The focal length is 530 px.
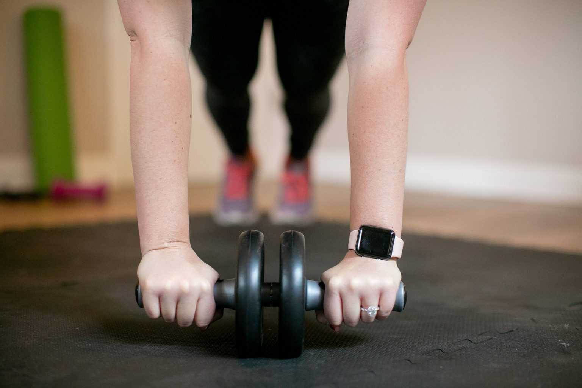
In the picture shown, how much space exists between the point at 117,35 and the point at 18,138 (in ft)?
2.20

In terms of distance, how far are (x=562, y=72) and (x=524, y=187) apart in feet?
1.87

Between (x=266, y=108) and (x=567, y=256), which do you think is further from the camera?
(x=266, y=108)

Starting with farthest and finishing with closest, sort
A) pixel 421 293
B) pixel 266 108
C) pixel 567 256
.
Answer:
pixel 266 108, pixel 567 256, pixel 421 293

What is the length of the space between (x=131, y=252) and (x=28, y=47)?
1413mm

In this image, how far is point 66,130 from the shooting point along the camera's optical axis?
2.32 m

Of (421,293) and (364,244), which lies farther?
(421,293)

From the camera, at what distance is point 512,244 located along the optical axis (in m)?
1.49

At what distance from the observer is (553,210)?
7.36 feet

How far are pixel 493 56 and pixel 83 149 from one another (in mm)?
2065

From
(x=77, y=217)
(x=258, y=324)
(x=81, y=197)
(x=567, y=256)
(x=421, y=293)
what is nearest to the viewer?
(x=258, y=324)

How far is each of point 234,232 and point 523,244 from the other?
830mm

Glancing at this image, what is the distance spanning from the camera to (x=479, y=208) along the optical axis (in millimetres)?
2240

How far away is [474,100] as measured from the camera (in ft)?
8.95

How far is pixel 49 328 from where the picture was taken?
74 cm

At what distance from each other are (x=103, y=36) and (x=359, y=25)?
6.81 ft

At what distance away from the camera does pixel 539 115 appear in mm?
2568

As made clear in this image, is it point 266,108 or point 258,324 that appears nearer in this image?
point 258,324

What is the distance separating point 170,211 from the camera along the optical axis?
2.27ft

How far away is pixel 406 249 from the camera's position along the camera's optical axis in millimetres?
1387

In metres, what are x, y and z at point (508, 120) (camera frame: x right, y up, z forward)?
(1.09, 0.37, 2.64)

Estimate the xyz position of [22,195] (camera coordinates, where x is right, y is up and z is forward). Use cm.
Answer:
(-106, -1, 207)

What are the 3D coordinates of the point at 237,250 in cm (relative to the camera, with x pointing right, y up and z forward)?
(-6, -7, 61)
